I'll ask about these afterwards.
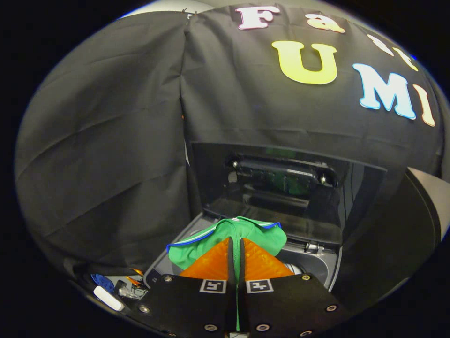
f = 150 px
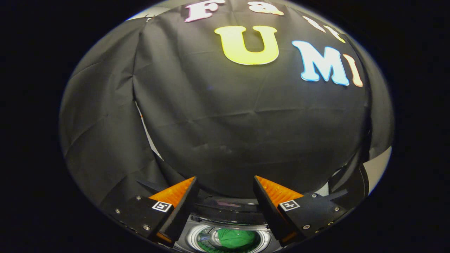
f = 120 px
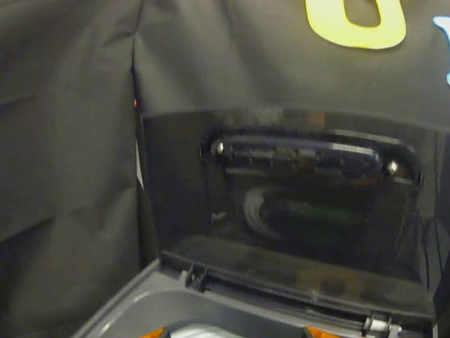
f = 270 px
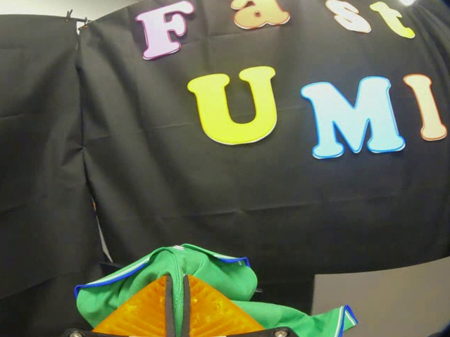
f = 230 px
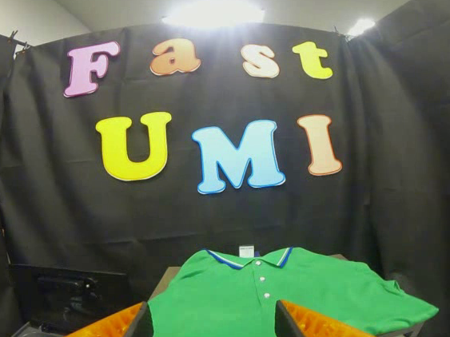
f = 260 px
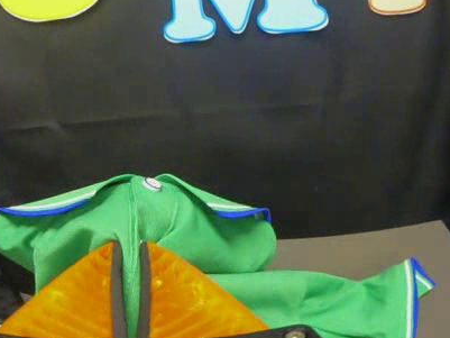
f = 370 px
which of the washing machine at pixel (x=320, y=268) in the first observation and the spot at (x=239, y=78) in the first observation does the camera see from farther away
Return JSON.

{"estimate": "spot at (x=239, y=78) in the first observation"}

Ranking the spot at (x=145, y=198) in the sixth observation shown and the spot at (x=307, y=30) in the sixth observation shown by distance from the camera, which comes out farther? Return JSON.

{"estimate": "spot at (x=307, y=30) in the sixth observation shown"}

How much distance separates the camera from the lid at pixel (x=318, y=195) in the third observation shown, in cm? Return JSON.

{"estimate_cm": 23.4}

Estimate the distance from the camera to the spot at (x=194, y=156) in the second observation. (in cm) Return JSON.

{"estimate_cm": 66.4}

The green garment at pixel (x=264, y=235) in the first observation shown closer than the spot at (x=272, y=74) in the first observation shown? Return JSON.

{"estimate": true}

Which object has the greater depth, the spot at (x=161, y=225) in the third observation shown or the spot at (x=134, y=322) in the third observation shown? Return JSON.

{"estimate": "spot at (x=161, y=225) in the third observation shown"}

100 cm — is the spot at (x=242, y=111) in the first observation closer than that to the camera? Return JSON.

{"estimate": true}

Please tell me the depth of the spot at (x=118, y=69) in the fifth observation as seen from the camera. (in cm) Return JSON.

{"estimate_cm": 106.9}

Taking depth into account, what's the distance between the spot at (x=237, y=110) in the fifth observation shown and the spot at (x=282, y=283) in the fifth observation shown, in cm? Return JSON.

{"estimate_cm": 84.7}

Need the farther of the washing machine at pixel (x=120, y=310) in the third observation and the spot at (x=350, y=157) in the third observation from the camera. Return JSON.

{"estimate": "washing machine at pixel (x=120, y=310) in the third observation"}

